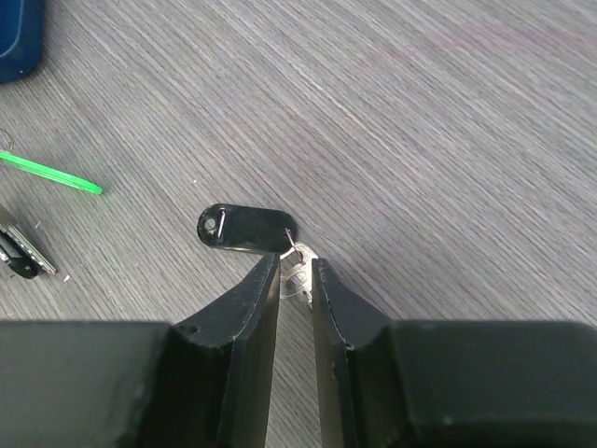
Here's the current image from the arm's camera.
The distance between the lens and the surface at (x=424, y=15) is 19.4 cm.
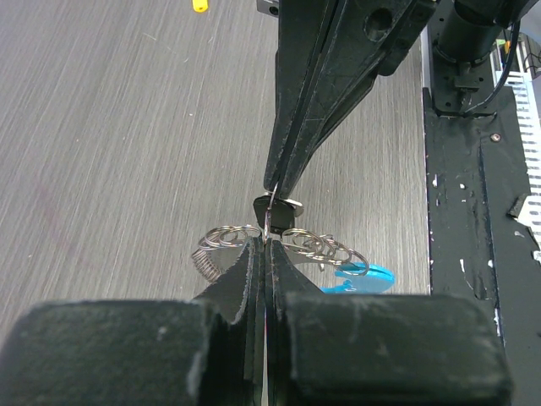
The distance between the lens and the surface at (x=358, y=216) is 35.7 cm.
